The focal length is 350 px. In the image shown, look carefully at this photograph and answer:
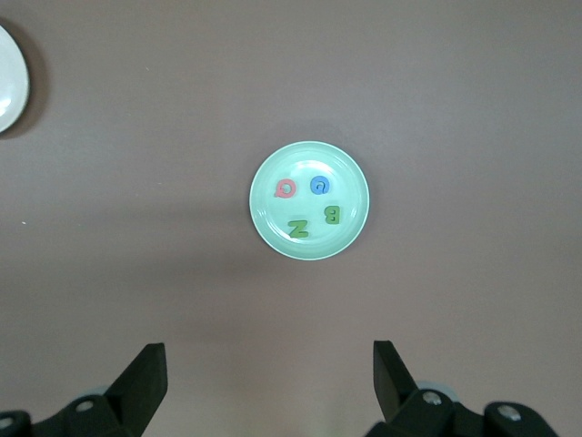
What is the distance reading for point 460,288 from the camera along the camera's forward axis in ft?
2.054

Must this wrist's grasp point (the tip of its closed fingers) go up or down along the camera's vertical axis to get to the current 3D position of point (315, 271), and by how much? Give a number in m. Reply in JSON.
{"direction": "down", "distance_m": 0.032}

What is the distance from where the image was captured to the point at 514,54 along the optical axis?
560 mm

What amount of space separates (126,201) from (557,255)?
762 mm

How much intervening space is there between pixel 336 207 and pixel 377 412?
407 mm

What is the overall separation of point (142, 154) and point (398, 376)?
58.9 centimetres

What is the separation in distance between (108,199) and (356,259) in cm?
44.9

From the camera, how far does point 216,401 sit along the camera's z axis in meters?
0.674

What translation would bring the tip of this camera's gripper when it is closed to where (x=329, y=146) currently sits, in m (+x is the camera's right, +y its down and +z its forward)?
(0.070, -0.180, 0.410)

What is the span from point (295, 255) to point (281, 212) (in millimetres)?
77

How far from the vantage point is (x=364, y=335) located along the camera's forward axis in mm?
645

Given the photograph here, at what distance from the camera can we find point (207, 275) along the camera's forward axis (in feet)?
2.079

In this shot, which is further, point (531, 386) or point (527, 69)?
point (531, 386)

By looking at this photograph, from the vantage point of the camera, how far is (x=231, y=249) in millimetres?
625

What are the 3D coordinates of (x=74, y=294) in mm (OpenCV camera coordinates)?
(-405, 138, 645)

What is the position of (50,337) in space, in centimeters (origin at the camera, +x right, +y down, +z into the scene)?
(-45.9, 22.2, 66.0)

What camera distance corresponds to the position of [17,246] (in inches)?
24.87

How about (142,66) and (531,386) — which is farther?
(531,386)

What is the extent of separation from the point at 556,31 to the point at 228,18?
1.711 ft

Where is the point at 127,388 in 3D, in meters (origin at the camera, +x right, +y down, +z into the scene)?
(-0.054, 0.055, 0.114)

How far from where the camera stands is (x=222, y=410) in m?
0.677

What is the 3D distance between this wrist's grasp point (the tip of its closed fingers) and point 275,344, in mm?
518

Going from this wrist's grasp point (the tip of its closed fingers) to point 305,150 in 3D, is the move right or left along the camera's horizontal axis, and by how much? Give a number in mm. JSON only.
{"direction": "right", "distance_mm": 31}

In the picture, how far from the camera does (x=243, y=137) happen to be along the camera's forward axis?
1.945 ft

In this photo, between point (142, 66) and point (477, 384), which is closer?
point (142, 66)
